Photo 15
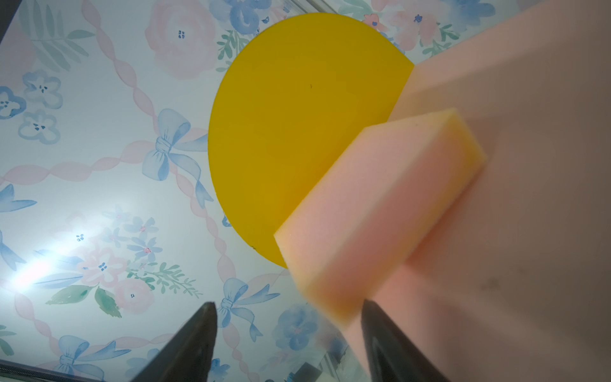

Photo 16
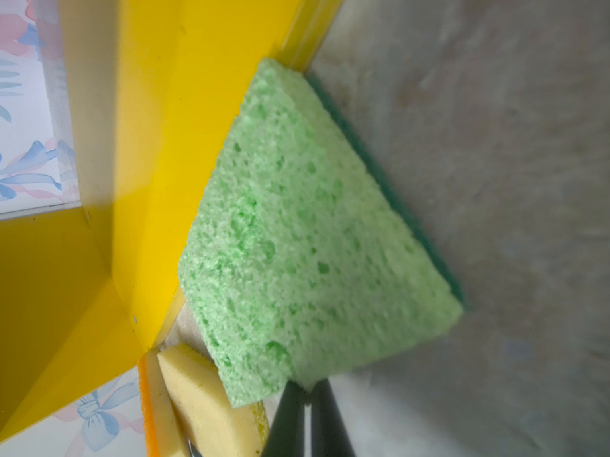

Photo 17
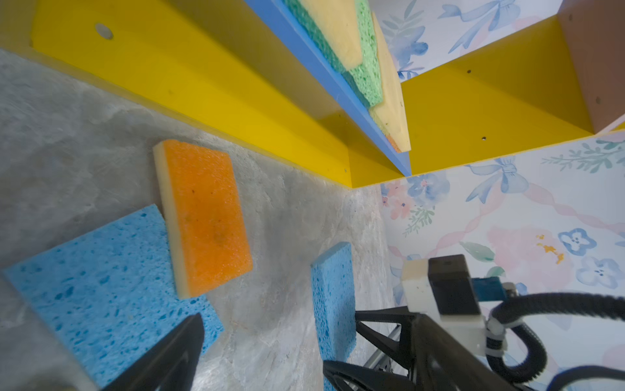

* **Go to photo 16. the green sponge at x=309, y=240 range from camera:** 7 centimetres
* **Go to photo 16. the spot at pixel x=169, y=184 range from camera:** 14 centimetres
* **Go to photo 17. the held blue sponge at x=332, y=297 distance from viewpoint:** 21 centimetres
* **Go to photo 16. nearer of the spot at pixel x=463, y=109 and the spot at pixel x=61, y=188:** The spot at pixel x=463, y=109
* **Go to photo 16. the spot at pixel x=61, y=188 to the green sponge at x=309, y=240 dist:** 73 centimetres
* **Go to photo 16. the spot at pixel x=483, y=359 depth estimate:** 6 centimetres
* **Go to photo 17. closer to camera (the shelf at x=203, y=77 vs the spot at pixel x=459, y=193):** The shelf at x=203, y=77
